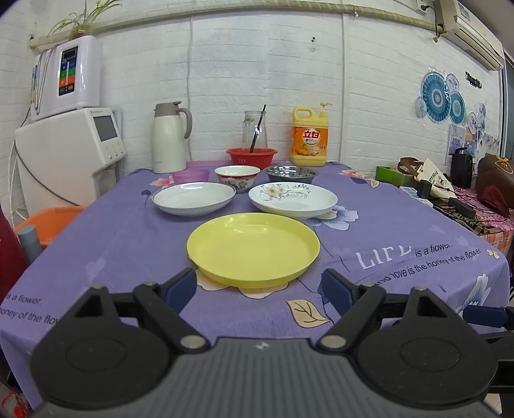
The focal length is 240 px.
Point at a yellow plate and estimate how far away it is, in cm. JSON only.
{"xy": [240, 250], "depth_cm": 33.0}
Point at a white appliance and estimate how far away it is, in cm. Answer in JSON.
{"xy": [72, 151], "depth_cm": 58.4}
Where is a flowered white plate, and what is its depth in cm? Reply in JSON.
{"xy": [298, 201], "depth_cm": 50.9}
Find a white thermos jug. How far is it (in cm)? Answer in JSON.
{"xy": [168, 138], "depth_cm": 74.7}
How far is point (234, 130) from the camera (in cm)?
91.1
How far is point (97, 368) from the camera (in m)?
0.04
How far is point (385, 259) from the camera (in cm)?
30.3
